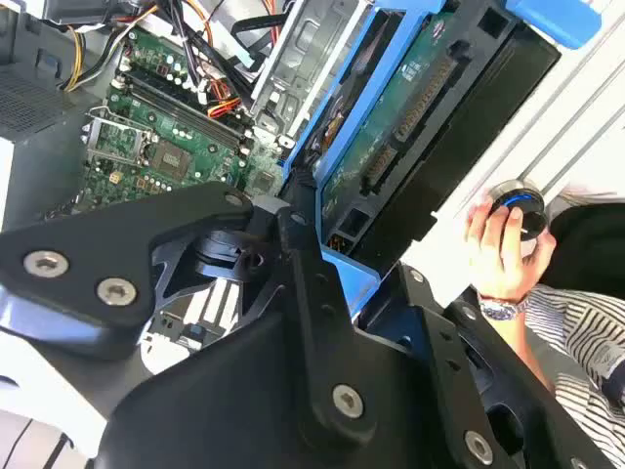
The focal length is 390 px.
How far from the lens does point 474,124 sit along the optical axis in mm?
112

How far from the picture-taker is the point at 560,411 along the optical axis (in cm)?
8.9

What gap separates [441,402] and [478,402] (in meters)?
0.010

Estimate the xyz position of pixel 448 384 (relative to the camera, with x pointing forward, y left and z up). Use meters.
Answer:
(0.077, -0.028, -0.030)

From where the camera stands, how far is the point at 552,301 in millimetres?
810

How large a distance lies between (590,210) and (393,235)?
30.59 inches

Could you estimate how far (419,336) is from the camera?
0.303 feet

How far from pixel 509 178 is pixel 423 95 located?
0.436 m

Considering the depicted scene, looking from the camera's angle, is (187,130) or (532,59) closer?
(532,59)

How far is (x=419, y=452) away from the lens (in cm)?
6.7

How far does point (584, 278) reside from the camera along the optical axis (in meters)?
0.734

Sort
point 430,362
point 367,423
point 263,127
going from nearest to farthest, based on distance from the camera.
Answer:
point 367,423, point 430,362, point 263,127

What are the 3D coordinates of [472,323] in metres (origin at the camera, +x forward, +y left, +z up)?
(0.112, -0.047, -0.026)

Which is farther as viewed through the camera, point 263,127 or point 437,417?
point 263,127

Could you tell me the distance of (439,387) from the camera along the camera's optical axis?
0.075m

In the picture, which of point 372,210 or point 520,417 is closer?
point 520,417

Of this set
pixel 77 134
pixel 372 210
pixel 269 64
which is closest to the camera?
pixel 372 210

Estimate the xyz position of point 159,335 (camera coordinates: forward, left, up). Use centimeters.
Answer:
(42.8, 16.7, -11.4)

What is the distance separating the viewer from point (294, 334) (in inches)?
2.95

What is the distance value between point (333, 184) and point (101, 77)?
15.81 inches

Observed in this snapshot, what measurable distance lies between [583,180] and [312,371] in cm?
80.2

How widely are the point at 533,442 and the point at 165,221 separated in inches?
3.72

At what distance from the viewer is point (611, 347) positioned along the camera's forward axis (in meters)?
0.669
